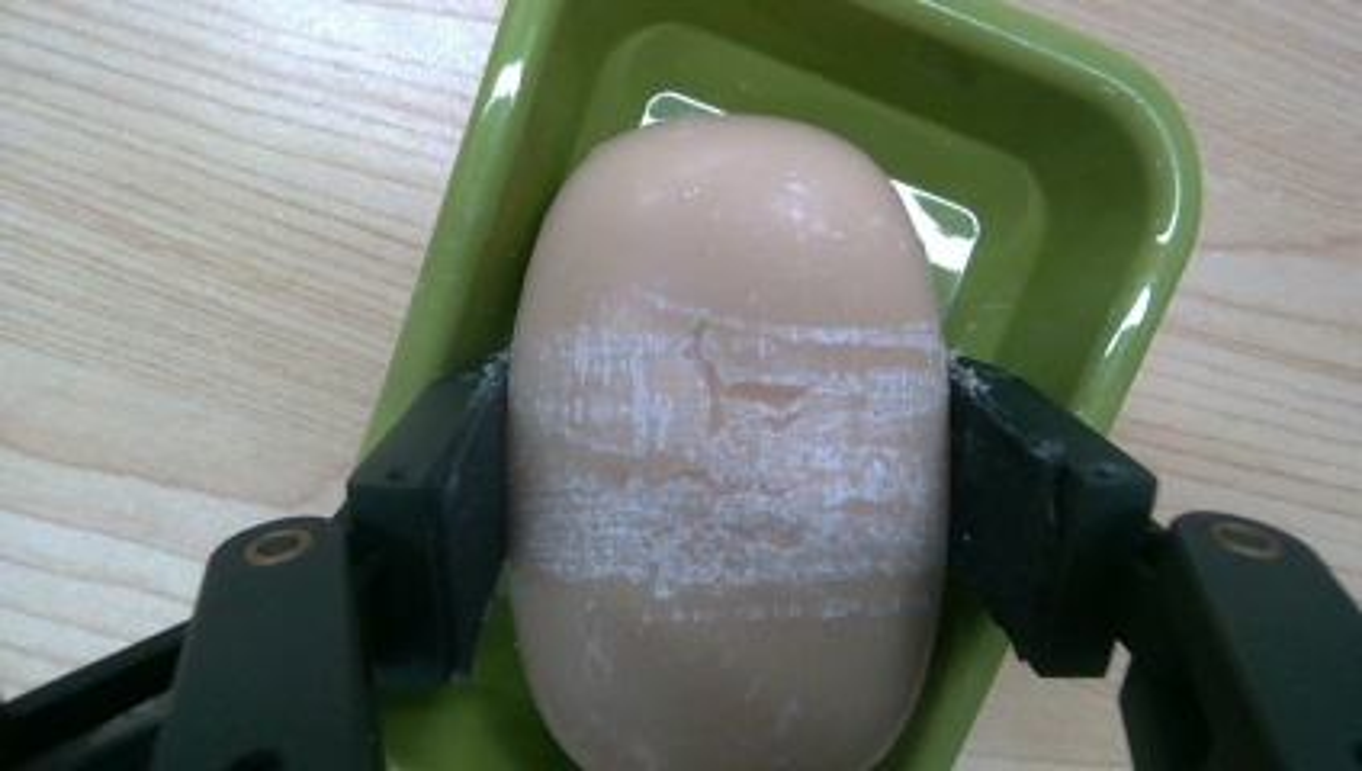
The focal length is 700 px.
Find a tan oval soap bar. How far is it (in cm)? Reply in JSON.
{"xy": [730, 358], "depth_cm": 7.6}
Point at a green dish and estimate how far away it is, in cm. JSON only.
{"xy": [1029, 136], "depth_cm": 10.5}
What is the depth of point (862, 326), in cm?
7.8
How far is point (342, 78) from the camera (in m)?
0.120
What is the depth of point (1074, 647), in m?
0.072
